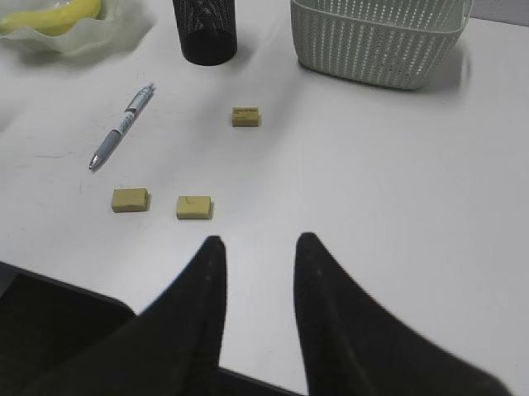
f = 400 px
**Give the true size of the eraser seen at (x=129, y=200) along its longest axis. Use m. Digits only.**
0.034

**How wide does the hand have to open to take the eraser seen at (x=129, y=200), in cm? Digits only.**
2.2

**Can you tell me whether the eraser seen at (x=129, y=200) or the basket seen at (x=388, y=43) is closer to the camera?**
eraser

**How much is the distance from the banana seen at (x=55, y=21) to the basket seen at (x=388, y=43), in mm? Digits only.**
413

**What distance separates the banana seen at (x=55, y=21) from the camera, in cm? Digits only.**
52.2

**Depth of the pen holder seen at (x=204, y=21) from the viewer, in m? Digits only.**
0.488

